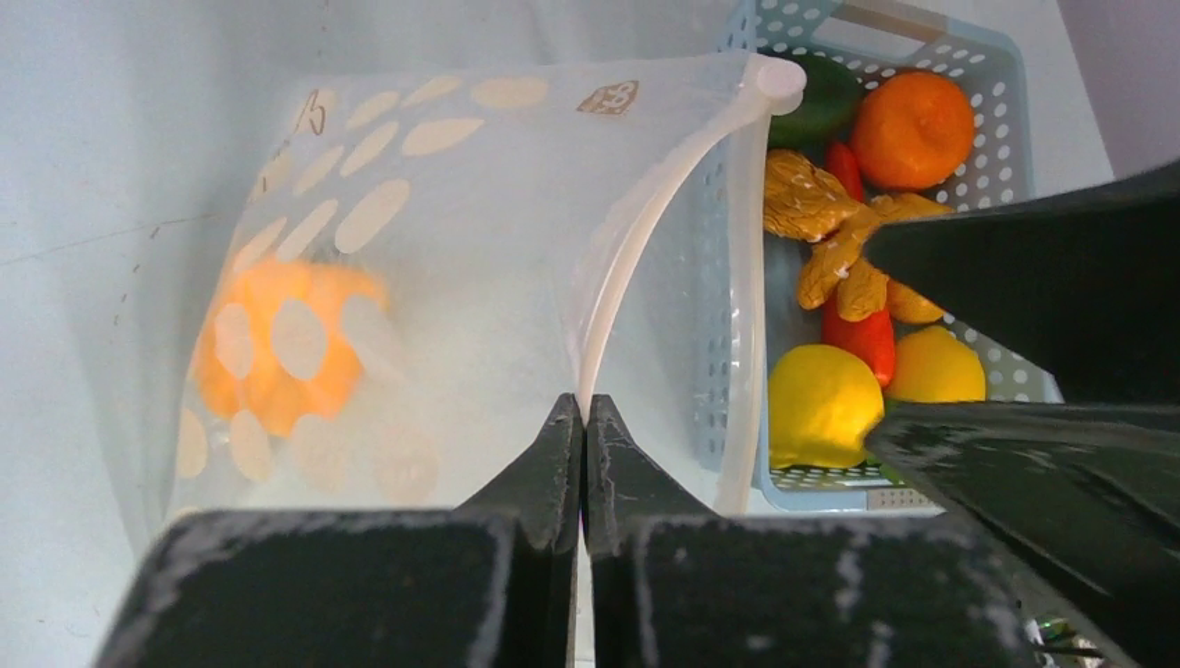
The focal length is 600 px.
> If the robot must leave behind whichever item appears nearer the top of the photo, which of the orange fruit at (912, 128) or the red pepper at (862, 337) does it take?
the red pepper
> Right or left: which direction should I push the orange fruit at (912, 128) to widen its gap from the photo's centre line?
right
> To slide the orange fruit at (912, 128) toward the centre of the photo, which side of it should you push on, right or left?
right
